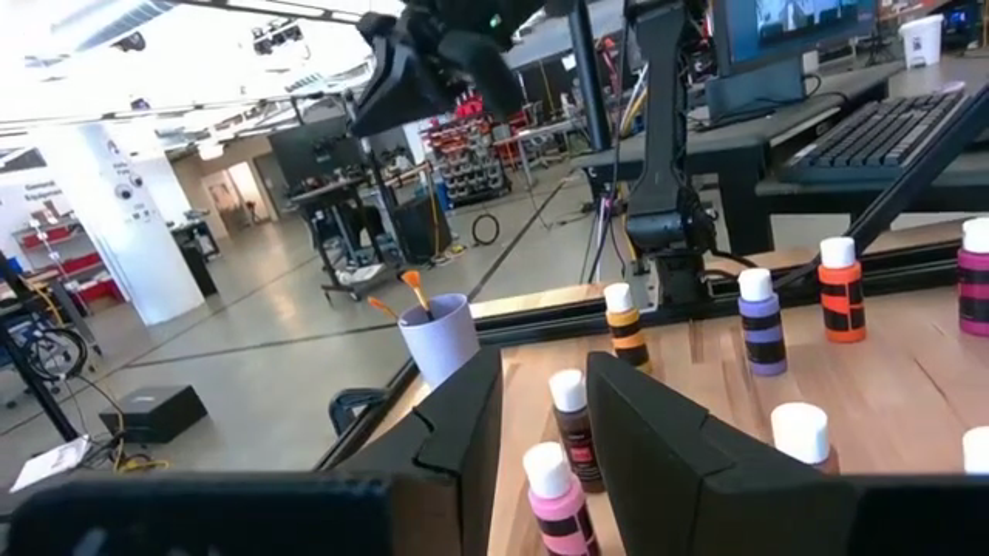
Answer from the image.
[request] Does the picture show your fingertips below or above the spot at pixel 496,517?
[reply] Above.
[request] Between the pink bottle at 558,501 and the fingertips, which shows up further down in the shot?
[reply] The pink bottle at 558,501.
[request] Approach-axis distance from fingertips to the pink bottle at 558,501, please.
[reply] 14.1 centimetres.
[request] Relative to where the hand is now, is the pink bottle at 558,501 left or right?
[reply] Right.
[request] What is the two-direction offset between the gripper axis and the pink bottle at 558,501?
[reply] Right by 2.5 centimetres, down by 17.1 centimetres.
